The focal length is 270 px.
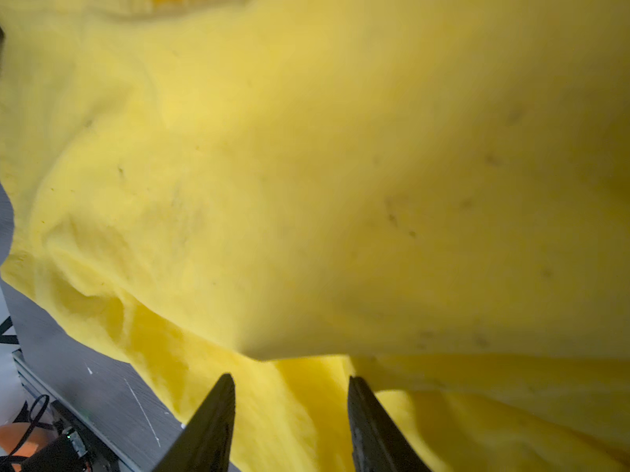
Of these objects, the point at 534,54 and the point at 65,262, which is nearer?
the point at 534,54

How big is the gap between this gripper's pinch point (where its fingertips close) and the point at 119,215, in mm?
122

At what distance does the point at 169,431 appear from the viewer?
0.250 meters

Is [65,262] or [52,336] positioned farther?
[52,336]

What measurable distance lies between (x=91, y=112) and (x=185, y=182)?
0.083m

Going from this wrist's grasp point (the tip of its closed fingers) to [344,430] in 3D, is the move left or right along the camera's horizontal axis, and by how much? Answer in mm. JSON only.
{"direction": "right", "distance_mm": 22}

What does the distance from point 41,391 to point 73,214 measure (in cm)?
56.4

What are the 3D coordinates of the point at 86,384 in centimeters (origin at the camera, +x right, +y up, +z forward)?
(-31.2, -19.0, 33.4)

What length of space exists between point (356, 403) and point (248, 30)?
0.113 meters

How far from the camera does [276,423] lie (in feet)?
0.423

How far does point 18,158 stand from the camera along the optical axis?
22.0cm

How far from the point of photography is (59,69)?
0.485 feet

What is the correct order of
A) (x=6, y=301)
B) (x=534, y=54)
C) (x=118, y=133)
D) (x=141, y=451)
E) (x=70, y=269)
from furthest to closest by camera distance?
(x=6, y=301) → (x=141, y=451) → (x=70, y=269) → (x=118, y=133) → (x=534, y=54)

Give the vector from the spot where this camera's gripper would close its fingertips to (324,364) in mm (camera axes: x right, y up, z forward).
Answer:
(13, -6, 33)

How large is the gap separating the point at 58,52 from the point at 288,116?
0.163 meters

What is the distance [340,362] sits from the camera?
12.2 centimetres

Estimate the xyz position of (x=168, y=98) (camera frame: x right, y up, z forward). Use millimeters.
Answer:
(-58, 51, 101)

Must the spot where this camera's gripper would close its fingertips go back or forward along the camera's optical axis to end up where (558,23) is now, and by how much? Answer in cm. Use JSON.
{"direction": "back", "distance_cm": 2.4}

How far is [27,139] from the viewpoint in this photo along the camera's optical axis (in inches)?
8.00

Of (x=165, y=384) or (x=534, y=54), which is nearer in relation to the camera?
(x=534, y=54)

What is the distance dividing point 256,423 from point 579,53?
17.6 cm

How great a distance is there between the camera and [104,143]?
13.0cm

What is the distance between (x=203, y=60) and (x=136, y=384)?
11.94 inches

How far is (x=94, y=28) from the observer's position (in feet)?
0.372

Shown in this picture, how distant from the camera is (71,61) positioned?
0.449 ft

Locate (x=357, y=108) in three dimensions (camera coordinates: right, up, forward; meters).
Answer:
(0.013, 0.037, 0.083)

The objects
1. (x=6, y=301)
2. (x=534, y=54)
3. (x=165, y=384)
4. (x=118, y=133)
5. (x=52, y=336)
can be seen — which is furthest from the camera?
(x=6, y=301)
